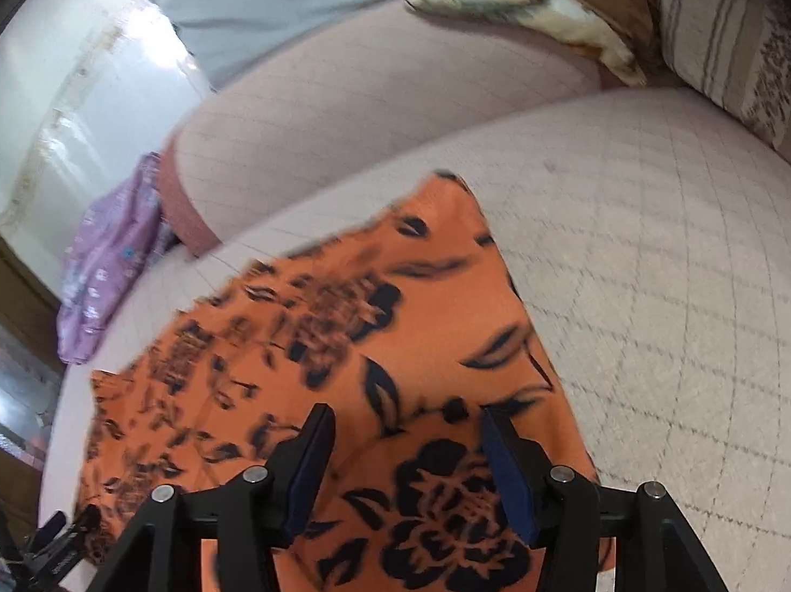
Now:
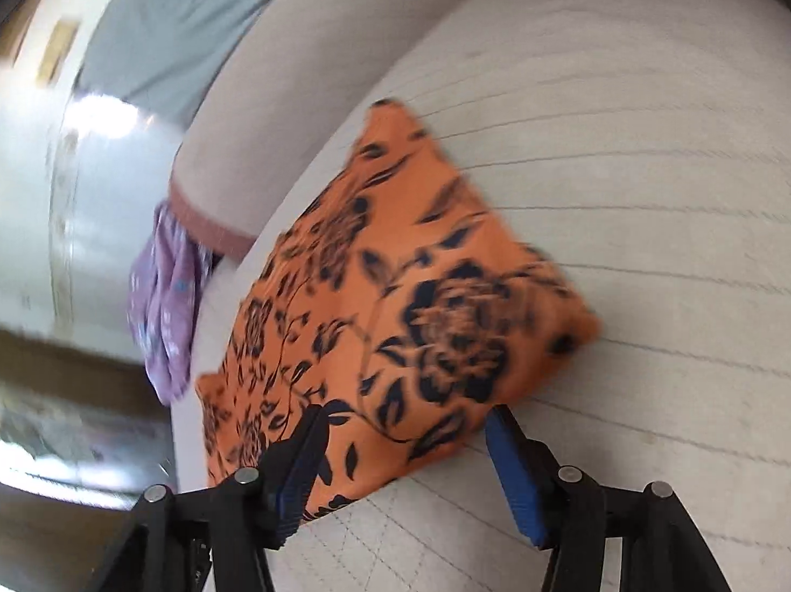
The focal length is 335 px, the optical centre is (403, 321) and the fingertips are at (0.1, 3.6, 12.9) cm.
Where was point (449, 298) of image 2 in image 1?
[474, 477]
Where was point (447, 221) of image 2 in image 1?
[504, 380]
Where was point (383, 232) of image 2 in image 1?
[407, 351]
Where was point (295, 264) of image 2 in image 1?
[260, 312]
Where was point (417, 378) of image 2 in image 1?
[388, 547]
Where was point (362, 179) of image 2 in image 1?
[388, 257]
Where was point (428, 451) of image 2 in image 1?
out of view
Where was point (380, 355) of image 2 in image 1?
[347, 503]
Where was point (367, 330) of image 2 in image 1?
[340, 466]
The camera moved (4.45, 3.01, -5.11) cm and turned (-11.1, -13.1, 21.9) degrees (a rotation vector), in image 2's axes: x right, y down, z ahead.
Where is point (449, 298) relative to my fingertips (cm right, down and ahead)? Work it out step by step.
Same point in image 1: (474, 477)
Lens distortion: large, but it has little effect on this depth
With the camera's turn undone = (474, 477) rotated by (11.1, 13.1, -21.9) degrees = (595, 363)
Disparity in x = 595 - 449 = 146 px
Pixels from centre = 595 - 403 = 192 px
Depth = (focal length · move right - pixels from centre · move ahead) / disparity = (335 · 4.45 - 192 · (-5.11)) / 146 = (1490.75 - (-981.12)) / 146 = 2471.87 / 146 = 16.9 cm
Right of the camera = (x - centre x) · depth / focal length = (449 - 403) · 16.9 / 335 = 2.3 cm
Down from the camera = (y - centre y) · depth / focal length = (298 - 321) · 16.9 / 335 = -1.2 cm
From the fingertips = (right, down, depth) - fingertips = (2.3, -1.2, 16.9) - (0.1, 3.6, 12.9) = (2.2, -4.8, 4.0) cm
Between the fingers? no
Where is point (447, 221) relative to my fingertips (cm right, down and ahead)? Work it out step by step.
Same point in image 1: (504, 380)
Lens distortion: small
With the camera's turn undone = (504, 380) rotated by (11.1, 13.1, -21.9) degrees = (597, 257)
Disparity in x = 597 - 447 = 150 px
Pixels from centre = 597 - 403 = 194 px
Depth = (focal length · move right - pixels from centre · move ahead) / disparity = (335 · 4.45 - 194 · (-5.11)) / 150 = (1490.75 - (-991.34)) / 150 = 2482.09 / 150 = 16.5 cm
Right of the camera ≈ 2.3 cm
Down from the camera ≈ -5.1 cm
From the fingertips = (right, down, depth) - fingertips = (2.3, -5.1, 16.5) - (0.1, 3.6, 12.9) = (2.2, -8.7, 3.6) cm
Between the fingers? no
